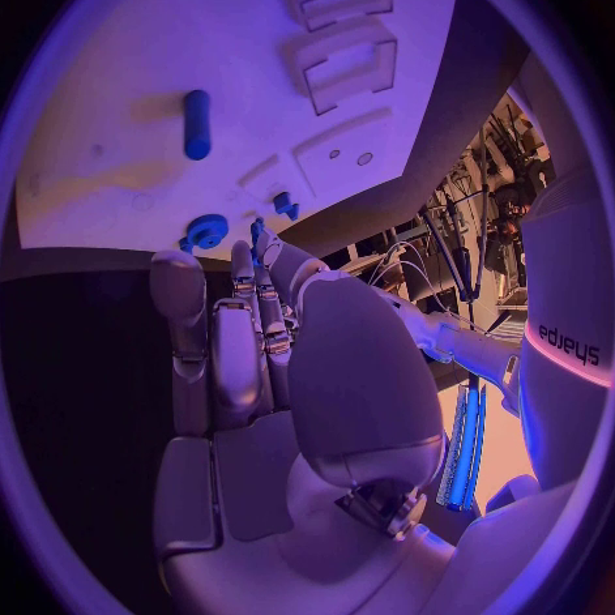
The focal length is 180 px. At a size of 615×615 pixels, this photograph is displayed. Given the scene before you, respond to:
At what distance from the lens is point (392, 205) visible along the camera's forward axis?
409 mm

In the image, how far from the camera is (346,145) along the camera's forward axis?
0.536ft

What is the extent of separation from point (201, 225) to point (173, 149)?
0.105m

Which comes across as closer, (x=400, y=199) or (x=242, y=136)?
(x=242, y=136)

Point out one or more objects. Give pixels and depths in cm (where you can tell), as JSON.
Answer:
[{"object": "blue gear", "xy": [203, 233], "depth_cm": 20.9}, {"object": "blue peg", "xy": [196, 123]}]

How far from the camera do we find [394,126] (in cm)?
14.9

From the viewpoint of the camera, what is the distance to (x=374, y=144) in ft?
0.563

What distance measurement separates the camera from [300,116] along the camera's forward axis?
12.2 centimetres

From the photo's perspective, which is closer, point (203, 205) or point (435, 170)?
point (203, 205)

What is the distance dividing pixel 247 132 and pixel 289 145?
0.047m

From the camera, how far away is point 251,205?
0.728 ft

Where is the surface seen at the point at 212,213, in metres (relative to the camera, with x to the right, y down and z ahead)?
(-0.126, -0.100, 0.199)

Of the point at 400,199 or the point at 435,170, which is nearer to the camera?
the point at 435,170

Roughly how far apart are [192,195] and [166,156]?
0.058m

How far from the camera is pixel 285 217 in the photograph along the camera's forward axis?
292 millimetres

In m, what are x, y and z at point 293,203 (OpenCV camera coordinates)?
(-0.022, -0.129, 0.251)

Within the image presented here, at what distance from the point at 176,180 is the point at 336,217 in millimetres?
323

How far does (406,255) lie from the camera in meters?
1.336
